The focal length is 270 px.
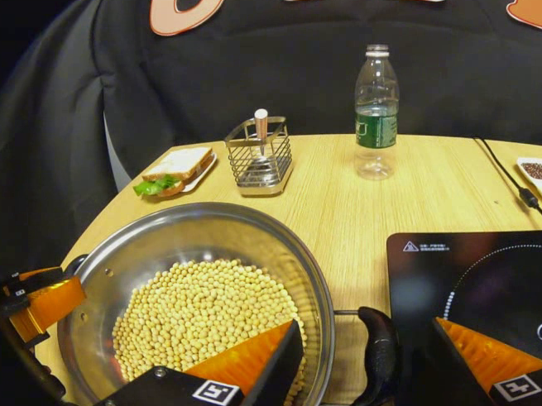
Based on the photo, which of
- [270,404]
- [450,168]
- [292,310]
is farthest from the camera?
[450,168]

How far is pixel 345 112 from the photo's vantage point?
0.59m

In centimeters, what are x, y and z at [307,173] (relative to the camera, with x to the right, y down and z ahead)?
(5.9, -5.6, 43.3)

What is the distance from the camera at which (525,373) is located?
4.2cm

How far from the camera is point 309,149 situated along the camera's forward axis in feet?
1.67

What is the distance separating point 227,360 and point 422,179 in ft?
1.23

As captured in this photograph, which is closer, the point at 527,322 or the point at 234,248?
the point at 527,322

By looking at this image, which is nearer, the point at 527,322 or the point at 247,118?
the point at 527,322

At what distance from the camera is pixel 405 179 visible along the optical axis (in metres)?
0.36

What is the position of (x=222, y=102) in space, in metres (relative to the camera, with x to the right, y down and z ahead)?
(-0.152, -0.302, 0.674)

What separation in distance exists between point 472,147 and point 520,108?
0.25 metres

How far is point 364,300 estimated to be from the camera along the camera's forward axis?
0.22m

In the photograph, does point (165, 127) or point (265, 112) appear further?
point (165, 127)

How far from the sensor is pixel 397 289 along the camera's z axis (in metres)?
0.16

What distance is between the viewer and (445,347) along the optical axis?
0.09 m

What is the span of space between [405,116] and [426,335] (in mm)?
581

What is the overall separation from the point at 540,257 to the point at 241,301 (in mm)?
275

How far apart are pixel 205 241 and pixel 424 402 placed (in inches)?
9.96

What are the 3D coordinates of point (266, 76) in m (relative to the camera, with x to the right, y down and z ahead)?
(-0.036, -0.346, 0.584)

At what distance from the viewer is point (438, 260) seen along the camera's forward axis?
0.17 m

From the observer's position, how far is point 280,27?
48.3 centimetres

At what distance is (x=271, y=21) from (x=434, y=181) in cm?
53.1

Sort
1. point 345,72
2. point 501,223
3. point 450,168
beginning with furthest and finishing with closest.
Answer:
point 345,72 > point 450,168 > point 501,223
